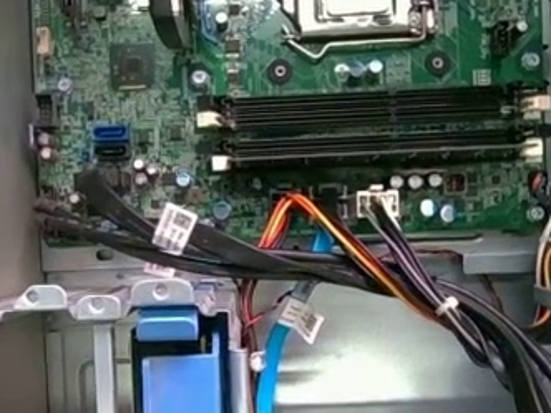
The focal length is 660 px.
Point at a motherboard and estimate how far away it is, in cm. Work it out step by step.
Pixel: (261, 29)
Edges: (32, 49), (543, 49)
Size in pixels = 543 − 32 = 511 px
Real size ≈ 24.5 cm
Depth = focal length × real size / size in pixels = 660 × 24.5 / 511 = 31.6 cm
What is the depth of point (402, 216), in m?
0.314
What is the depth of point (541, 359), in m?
0.243
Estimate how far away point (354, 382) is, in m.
0.336
